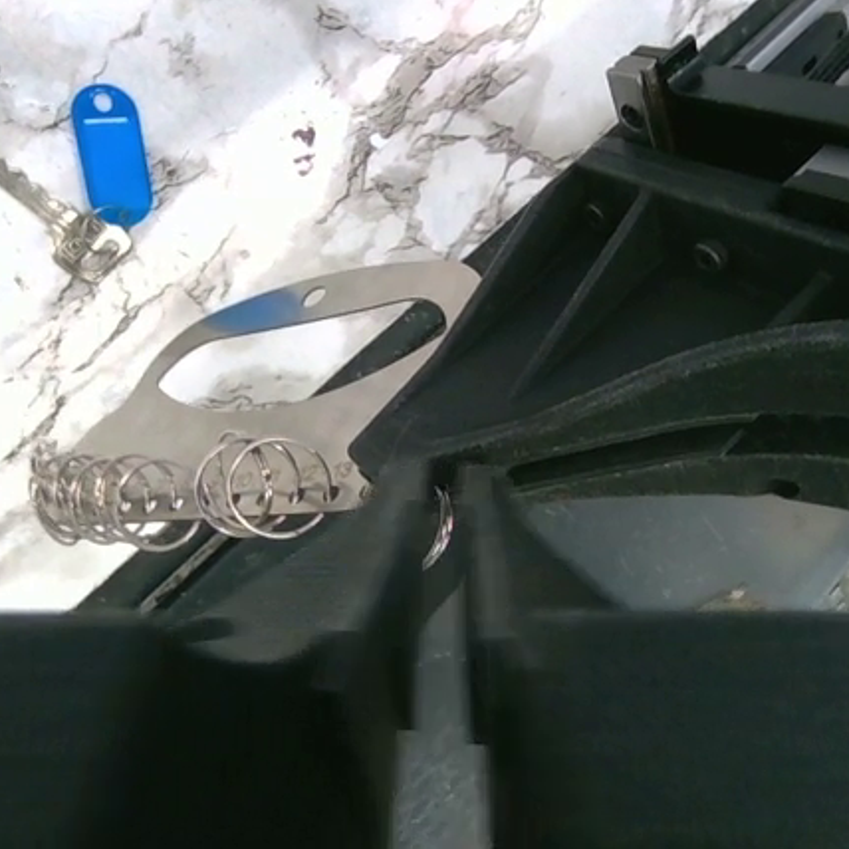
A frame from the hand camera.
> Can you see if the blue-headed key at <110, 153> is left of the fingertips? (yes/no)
yes
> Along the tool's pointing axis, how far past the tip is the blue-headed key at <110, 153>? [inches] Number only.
6
